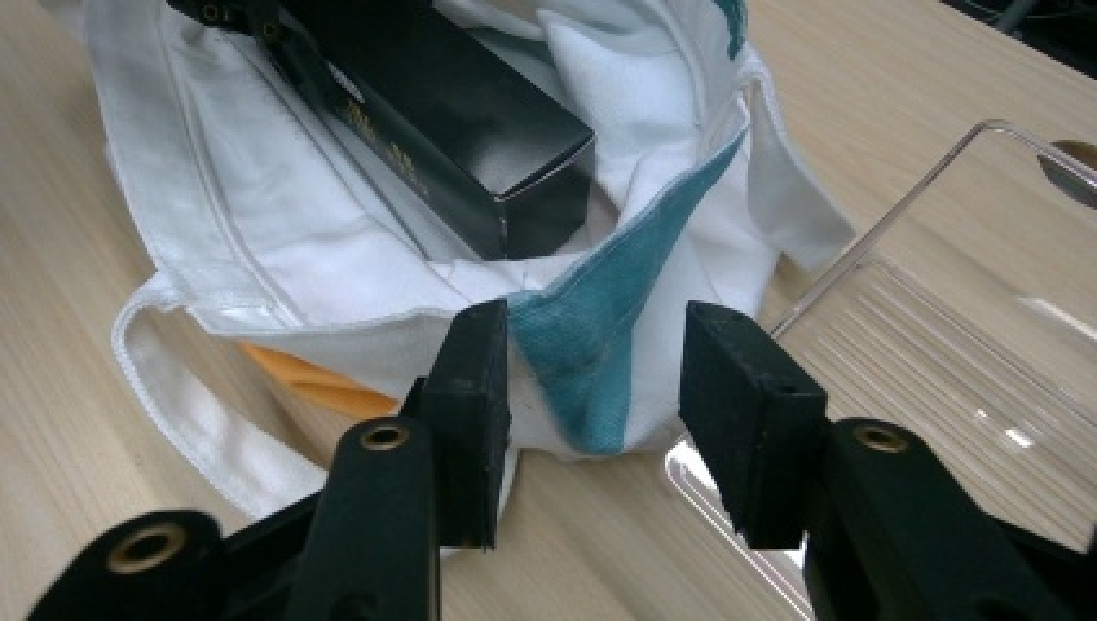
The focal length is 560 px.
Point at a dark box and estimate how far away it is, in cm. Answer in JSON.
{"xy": [485, 146], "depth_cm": 19.9}
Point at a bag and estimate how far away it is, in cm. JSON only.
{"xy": [314, 265], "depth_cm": 20.5}
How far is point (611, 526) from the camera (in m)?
0.19
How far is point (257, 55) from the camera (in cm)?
28.5
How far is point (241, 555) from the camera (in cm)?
6.4
